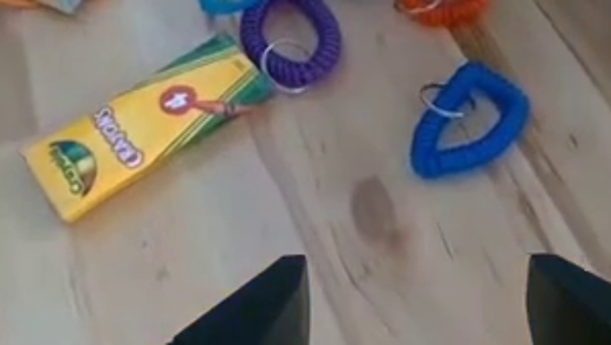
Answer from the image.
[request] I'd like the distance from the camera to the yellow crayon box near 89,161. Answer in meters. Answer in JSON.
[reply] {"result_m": 0.258}
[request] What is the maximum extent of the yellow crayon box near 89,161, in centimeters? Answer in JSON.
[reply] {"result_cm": 9.5}
